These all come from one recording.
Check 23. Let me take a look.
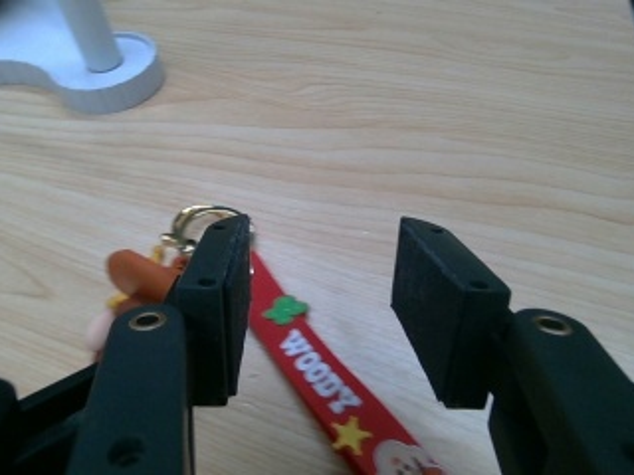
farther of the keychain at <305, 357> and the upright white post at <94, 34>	the upright white post
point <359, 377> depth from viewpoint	138mm
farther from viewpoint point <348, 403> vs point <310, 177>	point <310, 177>
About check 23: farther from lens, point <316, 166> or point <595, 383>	point <316, 166>
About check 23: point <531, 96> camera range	232mm
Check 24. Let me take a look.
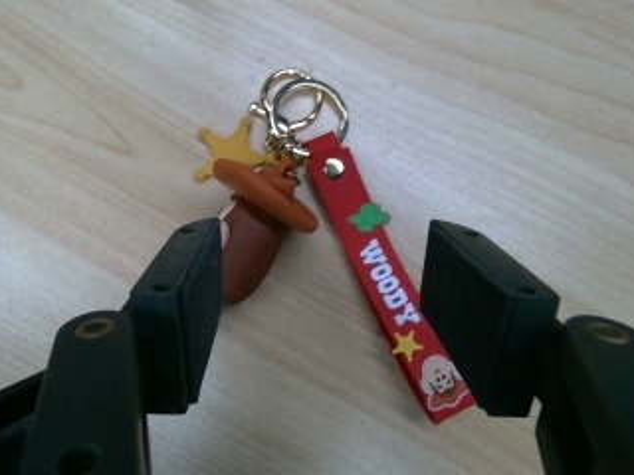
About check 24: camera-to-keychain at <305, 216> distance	138mm
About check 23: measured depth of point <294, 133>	212mm
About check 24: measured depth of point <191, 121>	159mm
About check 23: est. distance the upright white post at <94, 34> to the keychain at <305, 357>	192mm
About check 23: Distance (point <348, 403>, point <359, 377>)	16mm
